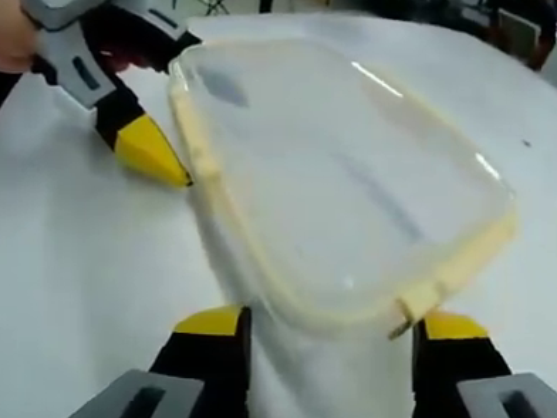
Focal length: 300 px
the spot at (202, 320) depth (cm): 10
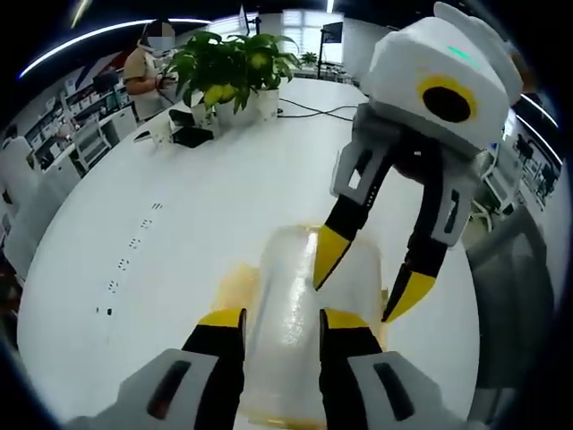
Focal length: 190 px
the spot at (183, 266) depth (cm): 22
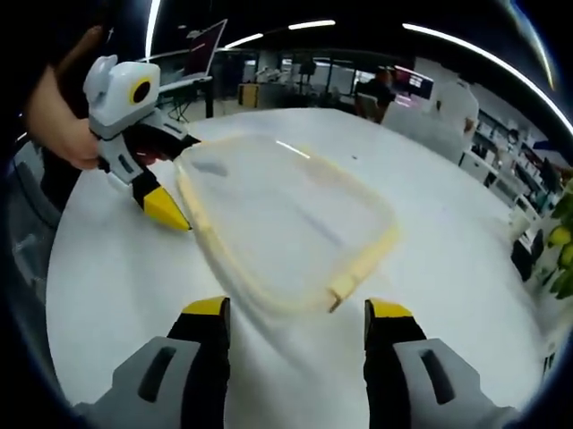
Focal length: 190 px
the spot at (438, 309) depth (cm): 13
